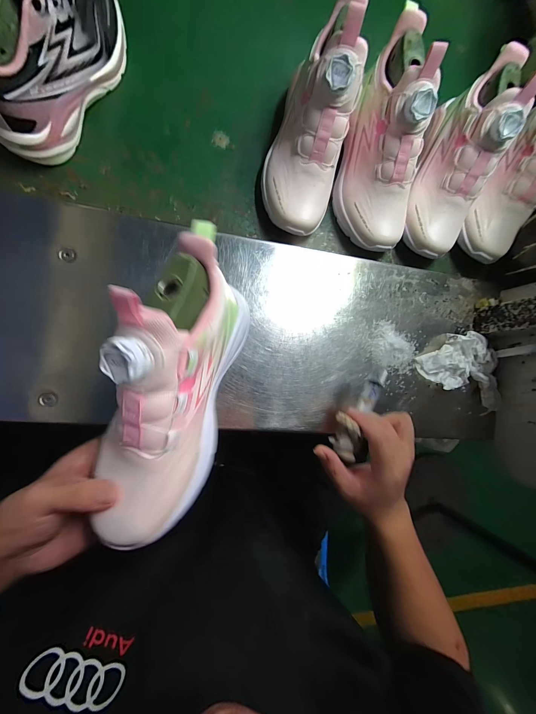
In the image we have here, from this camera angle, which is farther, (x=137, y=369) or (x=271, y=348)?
(x=271, y=348)

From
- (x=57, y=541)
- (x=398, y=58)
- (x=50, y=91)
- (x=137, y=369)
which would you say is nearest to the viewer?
(x=137, y=369)

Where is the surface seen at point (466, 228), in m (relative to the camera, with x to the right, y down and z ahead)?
(0.291, -0.189, 0.394)

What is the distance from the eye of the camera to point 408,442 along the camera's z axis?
0.952ft

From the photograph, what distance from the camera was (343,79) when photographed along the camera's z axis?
262 mm

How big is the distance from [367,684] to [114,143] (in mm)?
618

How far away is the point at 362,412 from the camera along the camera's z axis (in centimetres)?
28.6

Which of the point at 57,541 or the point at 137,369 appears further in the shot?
the point at 57,541

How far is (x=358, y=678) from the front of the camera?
0.231 metres

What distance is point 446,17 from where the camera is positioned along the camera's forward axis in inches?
18.57

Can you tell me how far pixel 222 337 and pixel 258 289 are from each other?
120 mm

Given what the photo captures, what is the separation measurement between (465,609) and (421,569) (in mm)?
1031

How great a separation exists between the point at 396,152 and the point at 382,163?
17 mm

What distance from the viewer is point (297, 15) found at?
1.221ft

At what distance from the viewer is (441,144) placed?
35.6cm

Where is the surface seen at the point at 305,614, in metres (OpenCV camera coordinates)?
(0.033, 0.228, 0.238)

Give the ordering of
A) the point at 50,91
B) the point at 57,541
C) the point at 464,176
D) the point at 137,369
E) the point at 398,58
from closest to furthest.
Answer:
1. the point at 137,369
2. the point at 57,541
3. the point at 50,91
4. the point at 398,58
5. the point at 464,176

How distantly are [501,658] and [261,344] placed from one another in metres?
1.379

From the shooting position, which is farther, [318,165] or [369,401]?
[318,165]

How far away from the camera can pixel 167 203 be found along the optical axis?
0.341 metres

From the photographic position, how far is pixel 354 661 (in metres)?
0.237

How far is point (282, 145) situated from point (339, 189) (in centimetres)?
9.4

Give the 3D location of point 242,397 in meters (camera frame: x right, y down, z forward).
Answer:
(-0.031, 0.049, 0.324)
